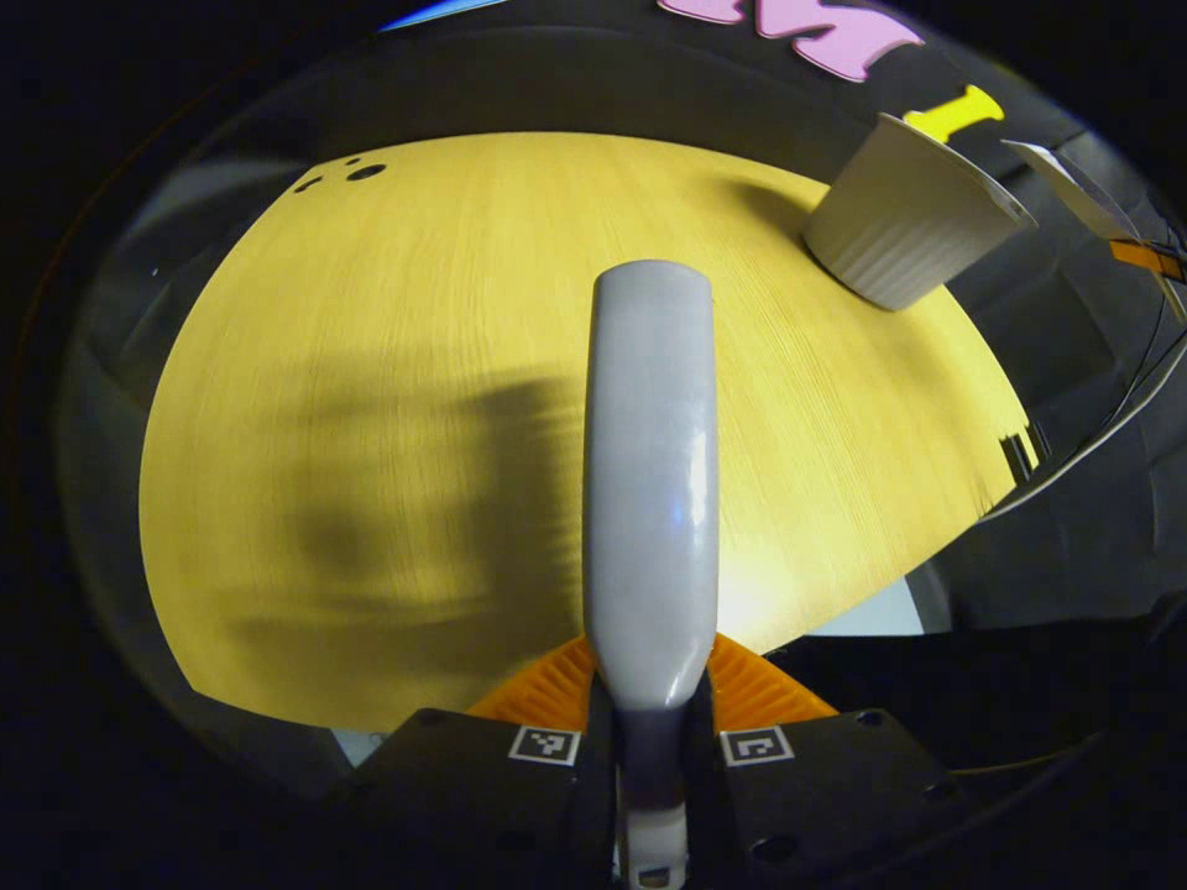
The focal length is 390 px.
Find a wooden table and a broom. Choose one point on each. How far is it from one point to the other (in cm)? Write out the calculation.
Wooden table: pixel (382, 408), depth ≈ 17.5 cm
Broom: pixel (650, 471), depth ≈ 9.9 cm
Difference in the image plane ≈ 14.7 cm
Depth difference = 17.5 − 9.9 = 7.6 cm
Total distance = √(difference in the image plane² + depth difference²) = √(14.7² + 7.6²) = 16.5 cm
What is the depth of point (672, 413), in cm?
10.2
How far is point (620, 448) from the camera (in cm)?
10.0
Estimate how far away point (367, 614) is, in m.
0.141
